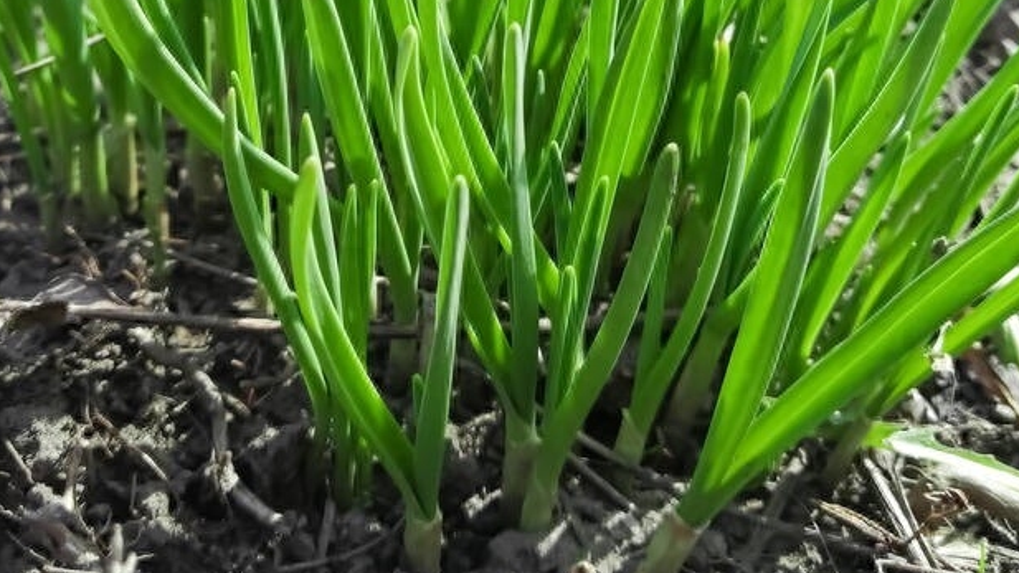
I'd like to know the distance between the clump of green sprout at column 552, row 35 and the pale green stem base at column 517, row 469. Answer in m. approx 0.066 m
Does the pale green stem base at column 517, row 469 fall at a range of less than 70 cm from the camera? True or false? True.
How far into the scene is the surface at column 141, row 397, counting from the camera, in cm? Around 35.3 cm.
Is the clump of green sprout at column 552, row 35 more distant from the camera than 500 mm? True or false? False.
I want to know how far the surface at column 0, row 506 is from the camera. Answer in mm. Close to 333 mm.
